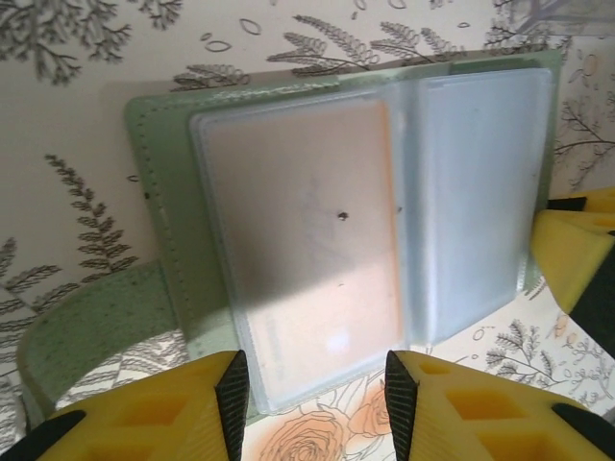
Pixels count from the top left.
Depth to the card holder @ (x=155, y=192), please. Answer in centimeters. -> The camera is 9.7 cm from the card holder @ (x=155, y=192).
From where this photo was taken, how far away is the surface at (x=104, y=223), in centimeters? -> Approximately 9.3 cm.
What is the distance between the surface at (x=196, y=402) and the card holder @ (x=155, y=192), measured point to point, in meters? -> roughly 0.054 m
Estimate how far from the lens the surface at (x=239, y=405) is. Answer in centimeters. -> The surface at (x=239, y=405) sits about 8.6 cm away.
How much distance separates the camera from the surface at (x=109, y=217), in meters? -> Close to 0.093 m.
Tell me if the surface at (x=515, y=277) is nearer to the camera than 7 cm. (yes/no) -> No.
